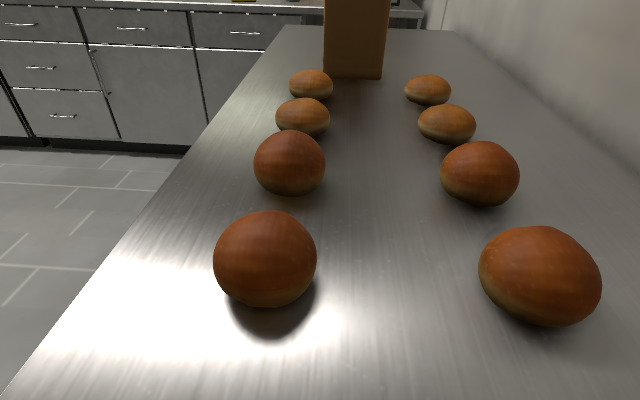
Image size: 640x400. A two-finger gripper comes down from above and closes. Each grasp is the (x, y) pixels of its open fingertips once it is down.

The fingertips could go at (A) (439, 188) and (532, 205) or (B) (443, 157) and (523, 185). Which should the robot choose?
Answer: B

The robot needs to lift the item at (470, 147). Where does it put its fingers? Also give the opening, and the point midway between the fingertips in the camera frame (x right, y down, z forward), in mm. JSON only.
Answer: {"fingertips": [[438, 167], [522, 177]], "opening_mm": 90, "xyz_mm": [180, -31, 384]}

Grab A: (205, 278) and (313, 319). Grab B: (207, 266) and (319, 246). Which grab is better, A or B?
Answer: B

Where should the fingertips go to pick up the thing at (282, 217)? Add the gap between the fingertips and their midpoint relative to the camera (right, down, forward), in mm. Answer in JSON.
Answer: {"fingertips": [[209, 276], [317, 242]], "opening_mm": 90, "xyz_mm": [-42, 47, 272]}

